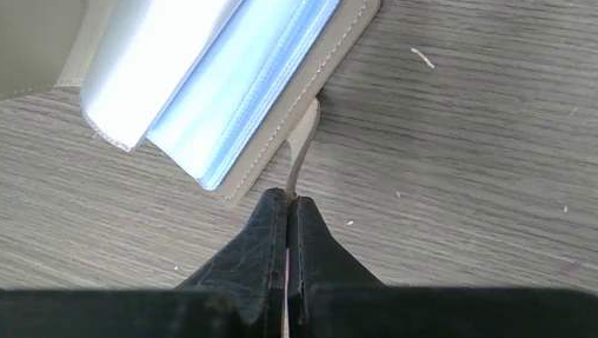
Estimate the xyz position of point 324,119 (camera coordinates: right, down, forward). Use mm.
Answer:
(9, -19, 191)

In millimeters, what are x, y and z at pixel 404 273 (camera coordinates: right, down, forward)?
(42, 41, 203)

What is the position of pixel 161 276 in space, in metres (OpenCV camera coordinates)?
(-0.067, 0.052, 0.251)

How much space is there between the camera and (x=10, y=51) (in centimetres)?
16.9

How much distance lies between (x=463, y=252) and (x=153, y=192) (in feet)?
0.446

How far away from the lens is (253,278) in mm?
86

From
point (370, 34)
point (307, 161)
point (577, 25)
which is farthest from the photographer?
point (307, 161)

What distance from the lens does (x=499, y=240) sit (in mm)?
184

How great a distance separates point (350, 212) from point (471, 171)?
0.161ft

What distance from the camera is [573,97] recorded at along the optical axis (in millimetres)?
158

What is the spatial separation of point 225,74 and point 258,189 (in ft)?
0.174

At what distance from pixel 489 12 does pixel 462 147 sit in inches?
1.81

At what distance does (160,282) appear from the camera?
0.253 metres

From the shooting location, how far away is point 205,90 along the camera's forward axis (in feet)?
0.606

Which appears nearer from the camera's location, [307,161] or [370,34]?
[370,34]

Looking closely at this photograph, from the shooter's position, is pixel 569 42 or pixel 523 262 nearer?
pixel 569 42

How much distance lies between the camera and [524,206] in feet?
0.580

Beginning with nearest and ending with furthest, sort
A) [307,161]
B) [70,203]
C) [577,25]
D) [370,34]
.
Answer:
[577,25], [370,34], [307,161], [70,203]

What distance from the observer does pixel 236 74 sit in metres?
0.180

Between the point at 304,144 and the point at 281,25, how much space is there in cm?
4.7

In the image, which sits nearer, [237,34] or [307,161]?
[237,34]

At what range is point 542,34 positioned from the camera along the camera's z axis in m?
0.155

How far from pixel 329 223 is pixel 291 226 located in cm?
9.0
